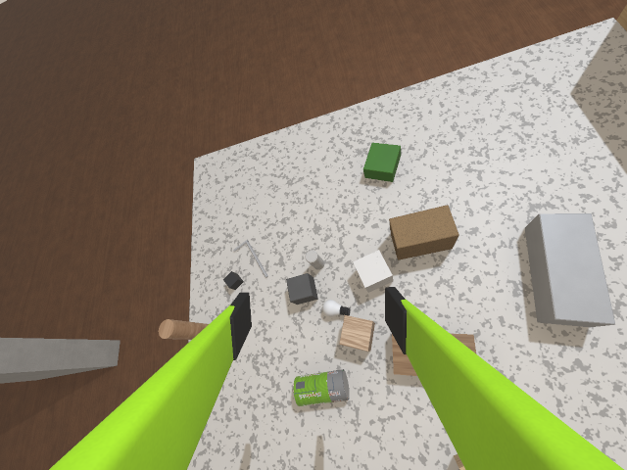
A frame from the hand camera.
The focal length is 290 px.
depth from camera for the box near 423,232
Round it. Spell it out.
thirty-four centimetres

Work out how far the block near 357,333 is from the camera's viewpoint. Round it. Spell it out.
thirty-four centimetres

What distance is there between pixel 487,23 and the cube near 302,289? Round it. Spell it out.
one hundred sixty-eight centimetres

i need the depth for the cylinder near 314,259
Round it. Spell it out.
thirty-eight centimetres

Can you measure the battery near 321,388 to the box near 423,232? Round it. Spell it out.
twenty-two centimetres

